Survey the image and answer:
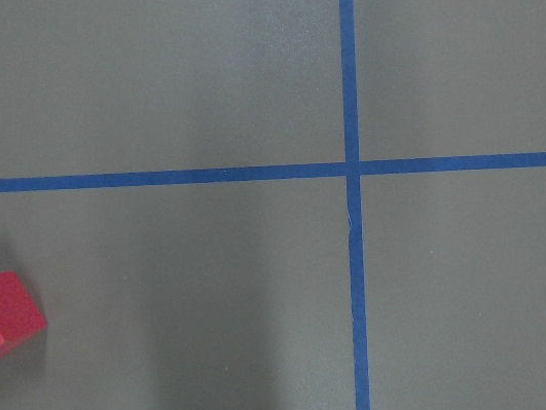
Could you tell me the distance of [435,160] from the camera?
342 millimetres

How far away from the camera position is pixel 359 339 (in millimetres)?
343

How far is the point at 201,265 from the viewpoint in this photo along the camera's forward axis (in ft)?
1.16

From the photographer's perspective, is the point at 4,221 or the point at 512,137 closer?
the point at 512,137

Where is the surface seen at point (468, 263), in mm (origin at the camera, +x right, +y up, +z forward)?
(142, -43, 339)

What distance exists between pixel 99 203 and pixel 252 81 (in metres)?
0.15

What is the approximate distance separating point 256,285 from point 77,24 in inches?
9.36

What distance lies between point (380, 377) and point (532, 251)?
14.3cm

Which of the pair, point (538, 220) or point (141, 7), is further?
point (141, 7)

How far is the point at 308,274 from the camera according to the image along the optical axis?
34.7 cm

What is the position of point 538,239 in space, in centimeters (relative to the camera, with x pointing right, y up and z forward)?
(19.1, -2.5, 33.6)

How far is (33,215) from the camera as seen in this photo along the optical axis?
363mm

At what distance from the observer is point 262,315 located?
34.9cm

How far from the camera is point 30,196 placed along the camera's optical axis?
0.36 meters

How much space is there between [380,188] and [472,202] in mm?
67

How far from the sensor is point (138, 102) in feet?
1.18

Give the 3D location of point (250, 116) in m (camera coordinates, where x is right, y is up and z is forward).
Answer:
(-0.017, 0.065, 0.353)

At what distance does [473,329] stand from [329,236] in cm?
12.4

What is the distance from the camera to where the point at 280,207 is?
0.35 m

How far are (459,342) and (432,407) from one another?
0.168 feet
